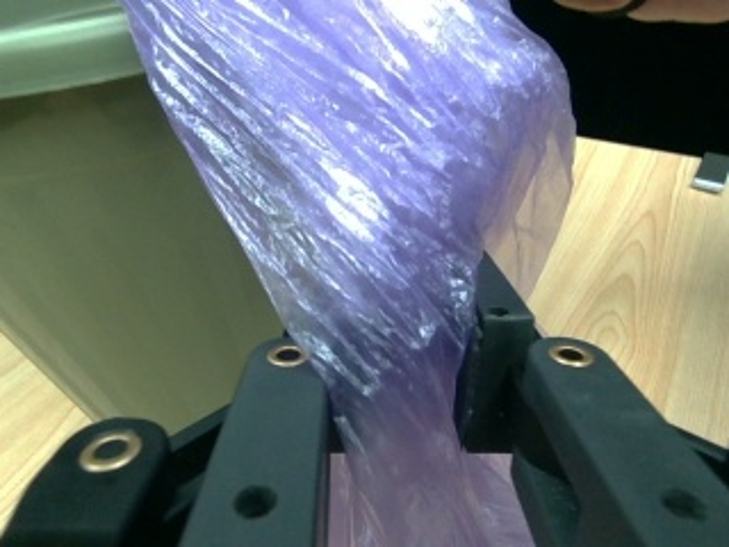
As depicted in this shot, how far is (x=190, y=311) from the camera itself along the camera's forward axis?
0.149 meters

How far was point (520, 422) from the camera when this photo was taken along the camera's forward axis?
78 mm

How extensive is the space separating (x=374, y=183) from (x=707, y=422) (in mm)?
239

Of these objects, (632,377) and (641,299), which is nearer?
(632,377)

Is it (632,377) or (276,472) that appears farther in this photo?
(632,377)

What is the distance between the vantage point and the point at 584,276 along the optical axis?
12.59 inches

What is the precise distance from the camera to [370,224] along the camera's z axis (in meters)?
0.080

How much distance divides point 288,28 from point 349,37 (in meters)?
0.012

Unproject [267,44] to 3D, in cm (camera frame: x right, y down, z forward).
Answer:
(-1.7, -4.0, 8.6)

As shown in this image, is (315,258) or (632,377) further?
(632,377)

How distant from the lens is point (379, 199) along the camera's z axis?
8.2 cm

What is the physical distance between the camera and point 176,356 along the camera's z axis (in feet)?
0.524

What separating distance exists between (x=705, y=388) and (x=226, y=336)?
0.239 metres

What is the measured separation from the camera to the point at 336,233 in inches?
3.10

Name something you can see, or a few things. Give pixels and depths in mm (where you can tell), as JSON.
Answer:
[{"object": "film", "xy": [367, 172]}, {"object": "bucket", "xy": [48, 229], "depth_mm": 124}]

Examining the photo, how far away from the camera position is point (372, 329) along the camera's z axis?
77 millimetres

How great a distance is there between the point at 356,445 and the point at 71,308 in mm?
108

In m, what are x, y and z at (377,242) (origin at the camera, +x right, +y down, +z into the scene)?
(0.002, -0.005, 0.080)
